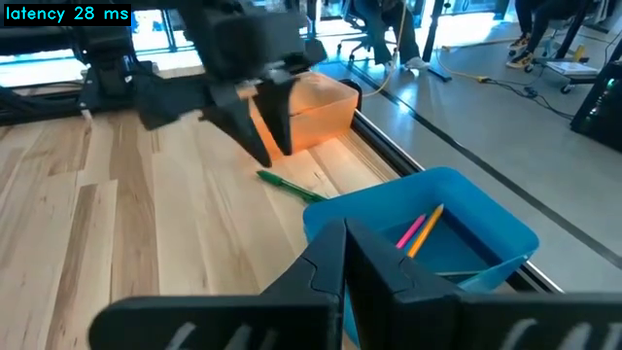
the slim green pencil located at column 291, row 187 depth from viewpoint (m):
0.4
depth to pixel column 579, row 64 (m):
3.0
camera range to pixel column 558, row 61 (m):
3.1
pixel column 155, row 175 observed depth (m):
0.4
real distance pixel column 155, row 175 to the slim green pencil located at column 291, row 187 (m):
0.2
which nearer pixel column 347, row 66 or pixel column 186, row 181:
pixel column 186, row 181
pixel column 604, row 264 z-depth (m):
1.4
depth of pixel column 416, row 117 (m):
2.4
